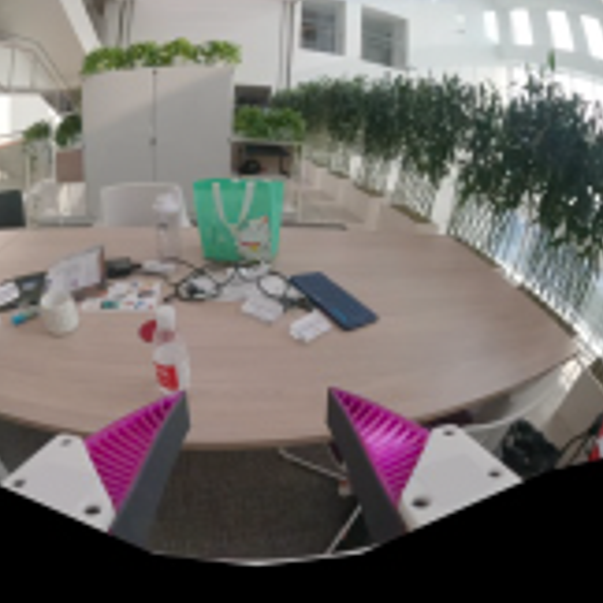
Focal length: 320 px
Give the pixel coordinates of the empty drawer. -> No empty drawer visible
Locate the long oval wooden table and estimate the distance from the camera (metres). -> (x=400, y=333), 0.79 m
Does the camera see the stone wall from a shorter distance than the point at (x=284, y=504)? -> No stone wall visible
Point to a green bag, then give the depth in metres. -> (x=240, y=217), 0.92 m
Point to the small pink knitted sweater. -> Not in this picture
